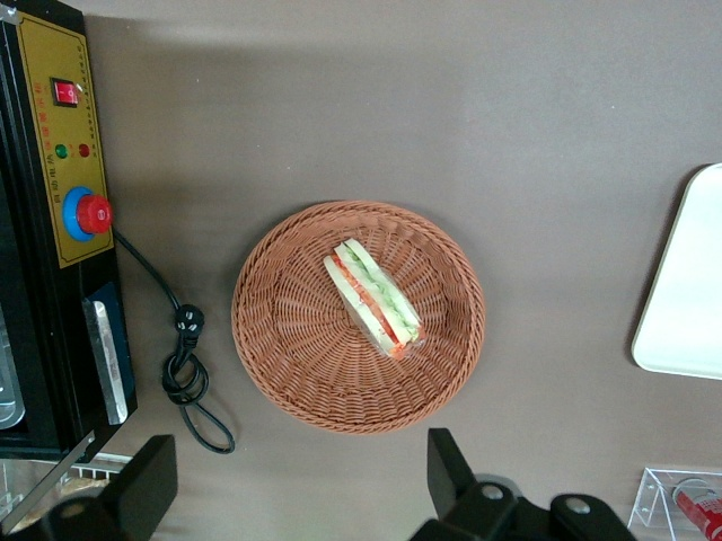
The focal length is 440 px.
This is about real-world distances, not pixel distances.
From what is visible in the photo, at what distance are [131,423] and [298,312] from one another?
1.016ft

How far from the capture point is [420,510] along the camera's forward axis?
653 mm

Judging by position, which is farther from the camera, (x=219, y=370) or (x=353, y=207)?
(x=219, y=370)

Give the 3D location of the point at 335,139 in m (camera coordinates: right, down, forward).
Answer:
(-0.033, -0.158, 0.504)

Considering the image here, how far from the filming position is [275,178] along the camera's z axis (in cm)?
51.9

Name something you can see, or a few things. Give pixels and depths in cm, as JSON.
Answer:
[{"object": "basket", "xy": [359, 317], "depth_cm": 46.6}, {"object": "sandwich", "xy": [375, 298], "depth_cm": 45.8}]

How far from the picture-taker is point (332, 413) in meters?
0.556

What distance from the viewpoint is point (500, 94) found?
0.485m

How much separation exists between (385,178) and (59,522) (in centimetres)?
46.3

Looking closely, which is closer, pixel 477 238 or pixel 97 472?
pixel 477 238

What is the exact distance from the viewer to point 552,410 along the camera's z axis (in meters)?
0.598

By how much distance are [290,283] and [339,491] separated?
0.334 meters

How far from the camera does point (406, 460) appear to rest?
2.060ft

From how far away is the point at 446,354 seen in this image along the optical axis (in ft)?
1.796

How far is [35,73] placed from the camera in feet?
1.323

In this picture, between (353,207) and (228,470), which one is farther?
(228,470)

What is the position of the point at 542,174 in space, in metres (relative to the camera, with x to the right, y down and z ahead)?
(0.208, -0.119, 0.508)

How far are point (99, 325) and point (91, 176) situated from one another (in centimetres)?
17.0
